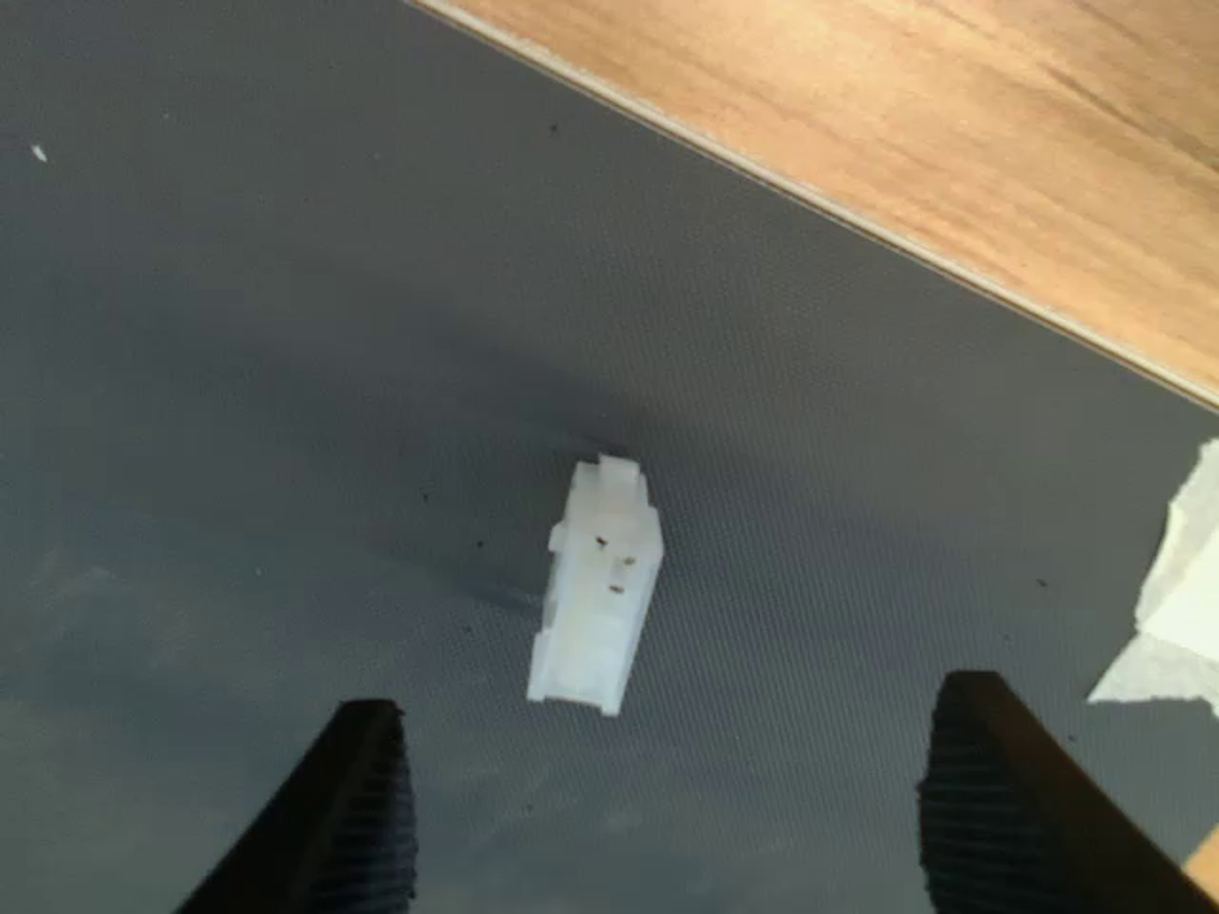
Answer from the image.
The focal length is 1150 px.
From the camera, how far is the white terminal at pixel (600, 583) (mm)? 140 millimetres.
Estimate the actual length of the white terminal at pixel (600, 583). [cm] 3 centimetres.
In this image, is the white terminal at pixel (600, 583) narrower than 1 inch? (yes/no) Yes.
